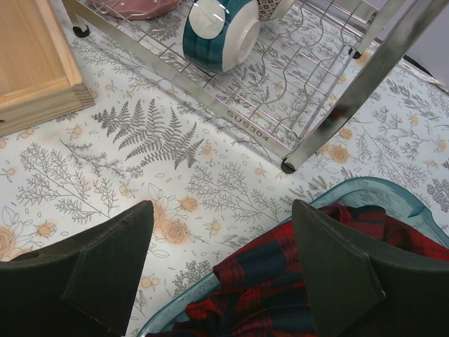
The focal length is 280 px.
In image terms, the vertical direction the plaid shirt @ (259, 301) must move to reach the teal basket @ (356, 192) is up.
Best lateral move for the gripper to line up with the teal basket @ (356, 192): right.
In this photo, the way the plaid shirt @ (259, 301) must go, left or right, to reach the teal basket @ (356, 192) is right.
